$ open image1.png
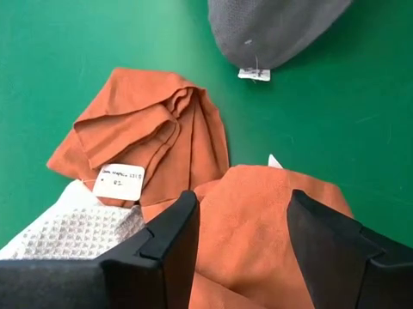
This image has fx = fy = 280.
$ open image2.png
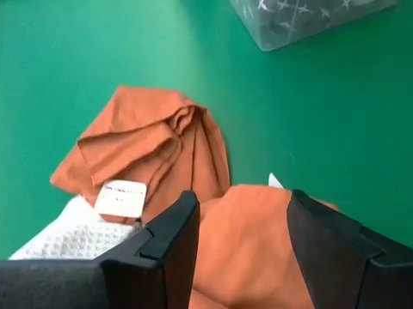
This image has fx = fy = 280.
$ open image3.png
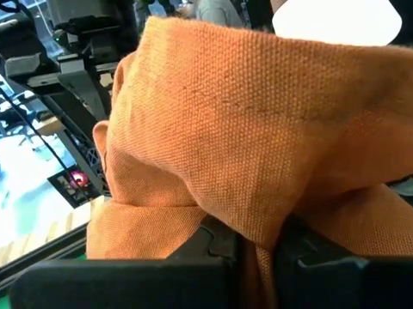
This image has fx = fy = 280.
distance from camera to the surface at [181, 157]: 7.4 cm.
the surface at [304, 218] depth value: 9.0 cm.
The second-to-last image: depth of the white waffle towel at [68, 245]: 27.6 cm.
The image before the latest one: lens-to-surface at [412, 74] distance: 32.9 cm.
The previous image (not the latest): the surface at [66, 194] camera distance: 33.0 cm.
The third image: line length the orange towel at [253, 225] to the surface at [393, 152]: 4.7 cm.
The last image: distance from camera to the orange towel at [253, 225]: 7.4 cm.
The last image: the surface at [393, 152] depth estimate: 8.0 cm.
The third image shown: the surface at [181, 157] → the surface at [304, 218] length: 4.7 cm.
